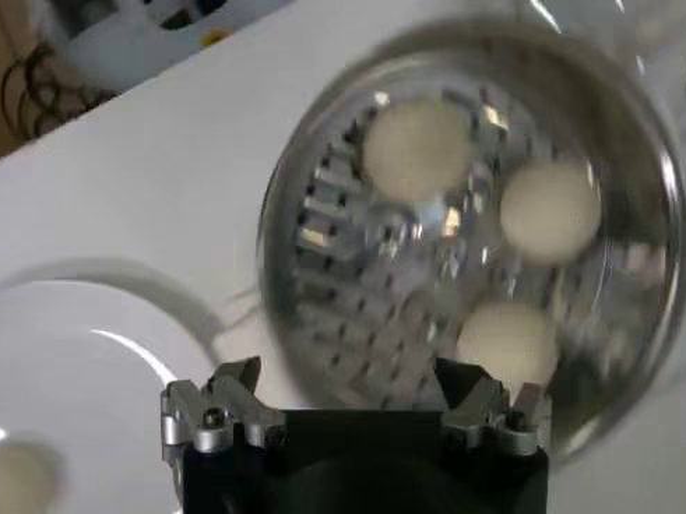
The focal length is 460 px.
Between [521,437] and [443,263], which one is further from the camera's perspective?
[443,263]

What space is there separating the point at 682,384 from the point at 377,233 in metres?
0.488

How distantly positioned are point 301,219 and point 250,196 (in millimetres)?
154

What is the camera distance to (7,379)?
43.3 centimetres

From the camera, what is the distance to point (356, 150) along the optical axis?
0.342 metres

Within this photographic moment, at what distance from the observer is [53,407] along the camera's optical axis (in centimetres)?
44.5

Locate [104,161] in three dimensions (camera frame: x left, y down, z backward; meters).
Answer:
(0.237, -0.095, -0.443)

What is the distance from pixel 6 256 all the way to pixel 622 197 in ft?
1.808

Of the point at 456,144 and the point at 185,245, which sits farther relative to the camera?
the point at 185,245

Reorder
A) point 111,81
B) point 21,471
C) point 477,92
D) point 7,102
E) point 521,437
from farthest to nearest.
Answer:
1. point 7,102
2. point 111,81
3. point 21,471
4. point 477,92
5. point 521,437

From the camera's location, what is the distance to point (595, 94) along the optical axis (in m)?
0.317

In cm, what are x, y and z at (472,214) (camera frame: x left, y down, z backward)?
(-10.1, -3.3, -36.0)

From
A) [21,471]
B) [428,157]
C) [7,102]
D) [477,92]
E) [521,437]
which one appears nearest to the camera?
[521,437]

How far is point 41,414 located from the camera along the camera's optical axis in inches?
17.45

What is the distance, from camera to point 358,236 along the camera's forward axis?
0.345 meters

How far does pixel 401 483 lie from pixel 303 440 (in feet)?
0.121

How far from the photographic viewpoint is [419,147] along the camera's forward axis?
0.307 m

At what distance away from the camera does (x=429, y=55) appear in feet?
1.047

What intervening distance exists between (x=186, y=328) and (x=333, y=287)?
18.4 centimetres

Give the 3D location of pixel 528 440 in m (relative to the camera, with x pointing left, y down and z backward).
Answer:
(-0.059, 0.059, -0.147)

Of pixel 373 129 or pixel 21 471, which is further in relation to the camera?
pixel 21 471

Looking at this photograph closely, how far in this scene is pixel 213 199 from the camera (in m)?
0.465

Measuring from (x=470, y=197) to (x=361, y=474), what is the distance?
27.0cm
